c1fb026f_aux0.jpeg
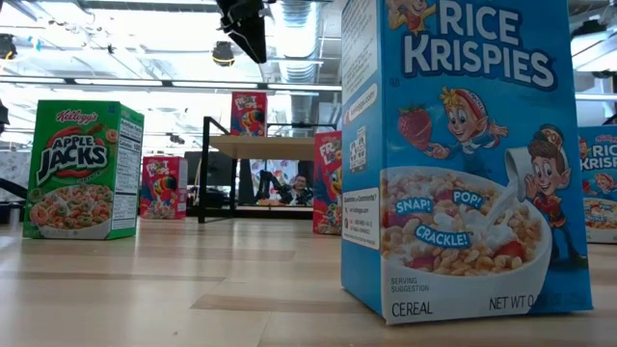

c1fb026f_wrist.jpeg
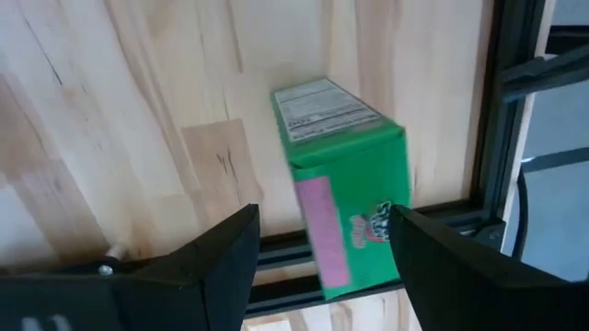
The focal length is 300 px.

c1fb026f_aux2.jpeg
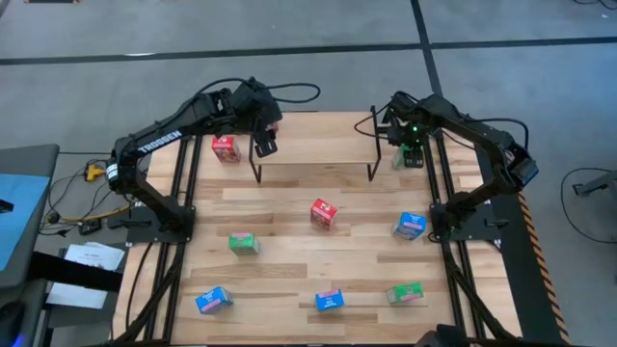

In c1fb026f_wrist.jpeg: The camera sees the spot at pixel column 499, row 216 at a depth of 0.261 metres.
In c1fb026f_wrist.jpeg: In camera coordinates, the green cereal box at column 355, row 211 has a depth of 0.120 metres.
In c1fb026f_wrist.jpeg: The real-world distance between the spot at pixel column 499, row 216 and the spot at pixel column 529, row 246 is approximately 1.617 metres.
